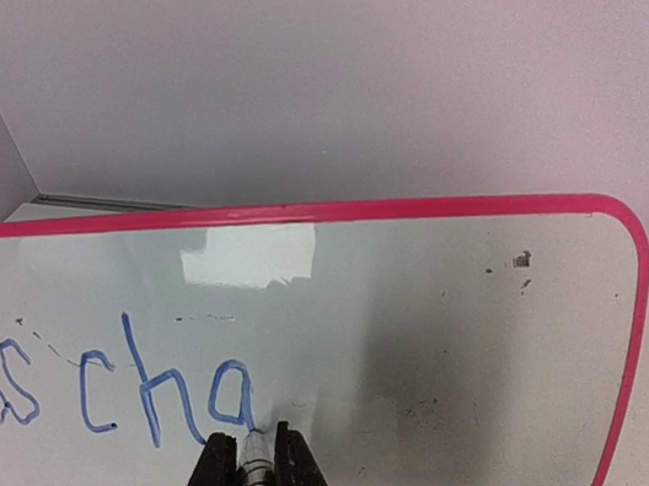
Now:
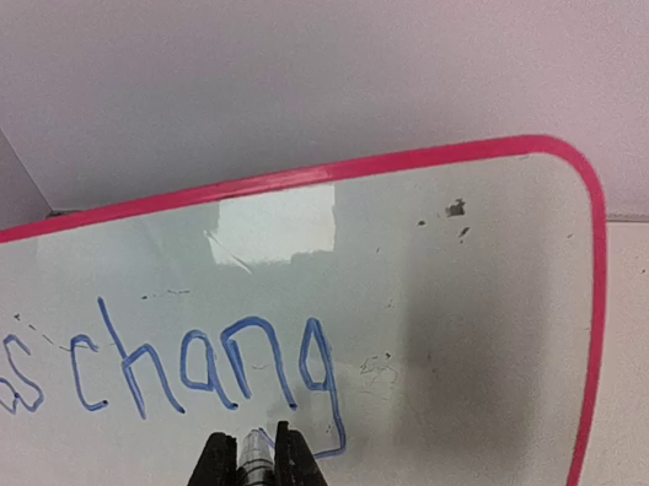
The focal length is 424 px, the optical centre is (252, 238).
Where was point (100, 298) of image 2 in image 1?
[124, 314]
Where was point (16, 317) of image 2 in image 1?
[18, 321]
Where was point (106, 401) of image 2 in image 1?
[115, 424]
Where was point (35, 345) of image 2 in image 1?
[37, 354]
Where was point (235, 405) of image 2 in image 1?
hidden
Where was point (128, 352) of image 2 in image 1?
[150, 376]
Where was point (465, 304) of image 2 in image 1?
[515, 355]
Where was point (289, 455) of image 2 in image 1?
on the gripper
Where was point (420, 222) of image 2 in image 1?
[487, 270]
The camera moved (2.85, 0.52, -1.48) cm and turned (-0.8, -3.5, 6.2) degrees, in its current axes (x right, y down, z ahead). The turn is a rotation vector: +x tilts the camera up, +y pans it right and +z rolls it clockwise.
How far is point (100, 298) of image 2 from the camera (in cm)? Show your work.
Match in image 1: (124, 314)
Lens distortion: too large to triangulate
Depth ≈ 16.9 cm
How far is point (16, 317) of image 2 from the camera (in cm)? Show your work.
Match in image 1: (18, 321)
Lens distortion: too large to triangulate
Depth ≈ 18.5 cm
